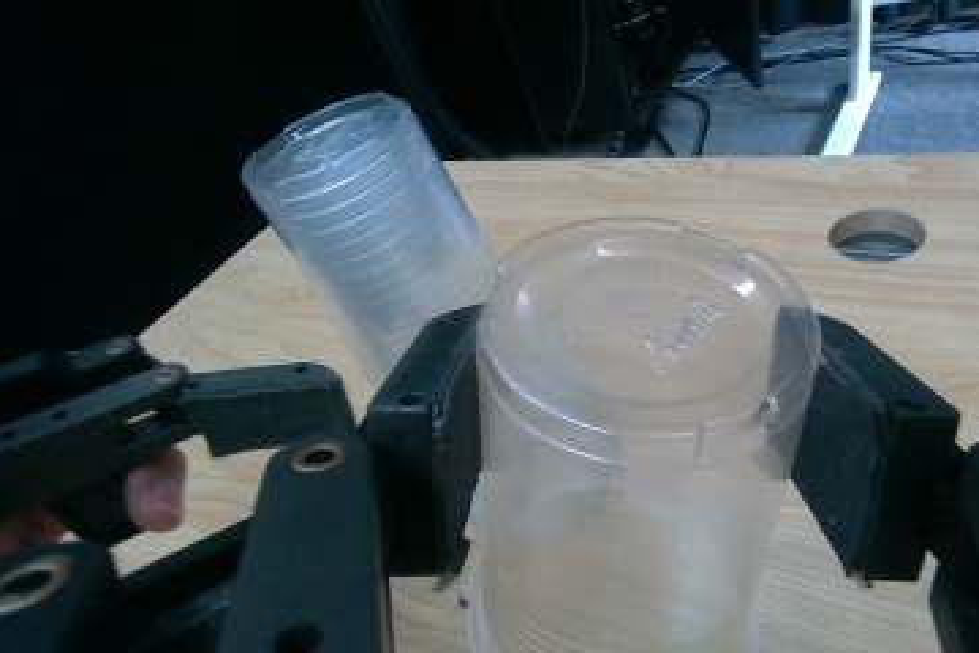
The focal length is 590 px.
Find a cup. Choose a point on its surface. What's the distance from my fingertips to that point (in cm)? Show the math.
Where the fingertips would meet: pixel (619, 359), depth: about 11.2 cm
Cup: pixel (648, 325), depth: about 8.7 cm
Ahead = object depth - fingertip depth = 8.7 - 11.2 = -2.5 cm
Right of the fingertips: about 0.2 cm
Down from the fingertips: about -0.7 cm
Straight-line distance = sqrt(ahead^2 + right^2 + down^2) = sqrt((-2.5)^2 + 0.2^2 + (-0.7)^2) = 2.6 cm
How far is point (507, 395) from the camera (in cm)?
7.9
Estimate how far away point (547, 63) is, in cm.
153.0
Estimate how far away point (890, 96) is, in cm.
154.8
